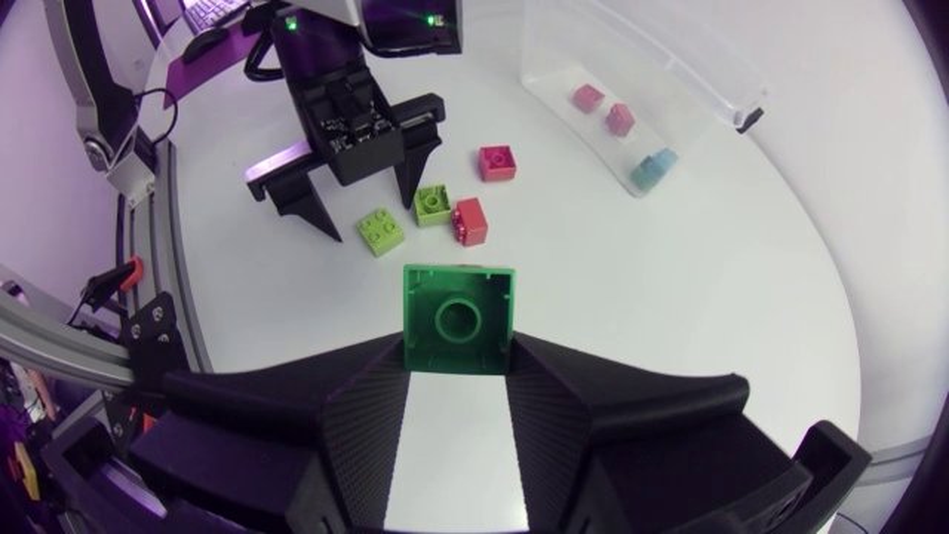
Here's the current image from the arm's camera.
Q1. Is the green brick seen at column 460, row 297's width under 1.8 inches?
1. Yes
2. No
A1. 1.

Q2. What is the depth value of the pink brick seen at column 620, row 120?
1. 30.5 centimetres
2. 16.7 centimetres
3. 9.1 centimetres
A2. 1.

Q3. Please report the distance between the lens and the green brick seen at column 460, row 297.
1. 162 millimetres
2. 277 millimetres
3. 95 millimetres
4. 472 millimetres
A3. 3.

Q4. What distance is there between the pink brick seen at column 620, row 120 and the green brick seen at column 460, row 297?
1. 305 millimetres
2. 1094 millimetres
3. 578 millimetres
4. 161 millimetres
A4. 1.

